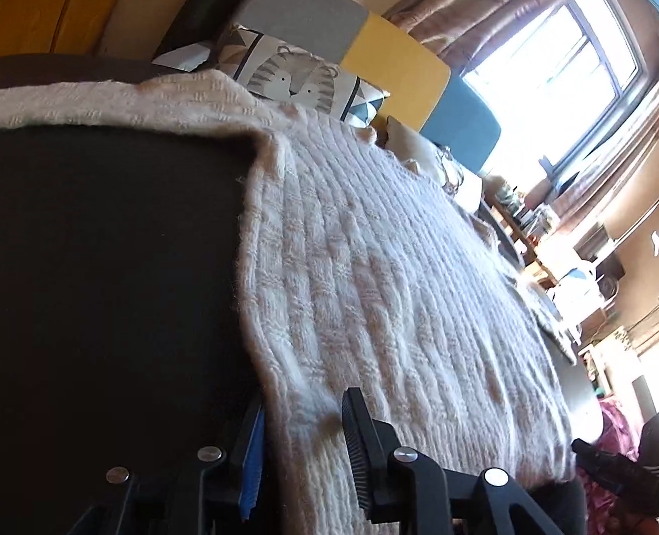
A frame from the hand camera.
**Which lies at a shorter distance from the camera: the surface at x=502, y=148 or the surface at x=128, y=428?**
the surface at x=128, y=428

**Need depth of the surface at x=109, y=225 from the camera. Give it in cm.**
~13.6 centimeters

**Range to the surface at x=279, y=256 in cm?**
~17.5 centimeters

